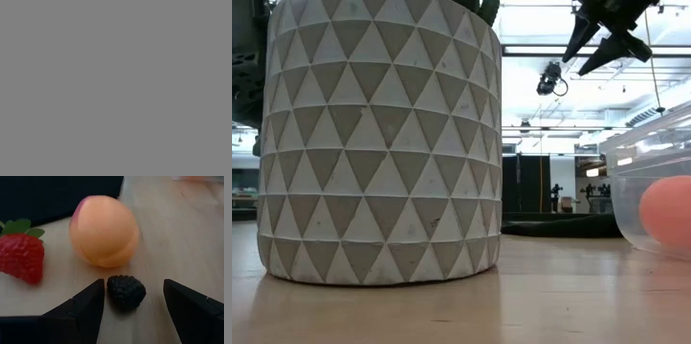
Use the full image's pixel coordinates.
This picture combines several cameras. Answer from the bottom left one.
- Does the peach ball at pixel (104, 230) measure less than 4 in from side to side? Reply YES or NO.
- YES
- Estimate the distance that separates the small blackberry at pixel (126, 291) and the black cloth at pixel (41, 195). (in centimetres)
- 14.6 cm
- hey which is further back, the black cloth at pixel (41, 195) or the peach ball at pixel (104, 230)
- The black cloth
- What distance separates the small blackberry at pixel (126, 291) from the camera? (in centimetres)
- 9.4 cm
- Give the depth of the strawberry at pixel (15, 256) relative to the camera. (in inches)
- 3.7 in
